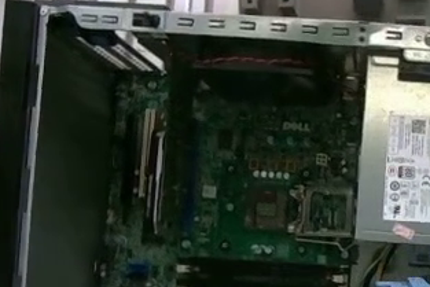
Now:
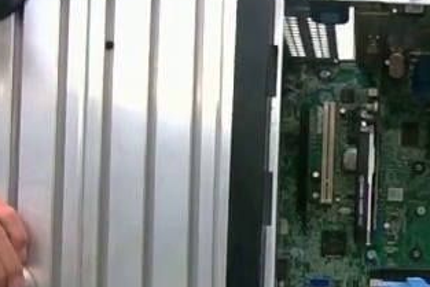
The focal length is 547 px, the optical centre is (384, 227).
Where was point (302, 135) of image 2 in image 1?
[128, 137]
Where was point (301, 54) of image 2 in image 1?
[128, 67]
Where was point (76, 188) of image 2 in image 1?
out of view
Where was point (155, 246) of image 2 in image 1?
hidden
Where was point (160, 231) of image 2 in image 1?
hidden
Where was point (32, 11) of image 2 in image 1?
out of view
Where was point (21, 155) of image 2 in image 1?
out of view
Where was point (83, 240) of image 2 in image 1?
out of view
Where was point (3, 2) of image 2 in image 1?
out of view
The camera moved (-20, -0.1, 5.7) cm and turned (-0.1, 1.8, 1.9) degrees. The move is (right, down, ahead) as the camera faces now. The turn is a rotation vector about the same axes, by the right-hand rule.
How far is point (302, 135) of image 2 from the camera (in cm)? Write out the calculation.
Same point in image 1: (128, 137)
Lens distortion: small
With the camera's turn undone = (128, 137) rotated by (0.1, -1.8, -1.9) degrees = (104, 144)
Parallax in x = 104 - 302 = -198 px
Pixels from centre = 104 - 384 = -280 px
Depth = (focal length * move right - pixels from centre * move ahead) / parallax = (547 * (-20) - (-280) * 5.7) / (-198) = (-10940 - (-1596)) / (-198) = -9344 / (-198) = 47.2 cm
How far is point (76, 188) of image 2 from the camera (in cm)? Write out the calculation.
Same point in image 1: out of view, so can't triangulate
Estimated depth: about 48.1 cm
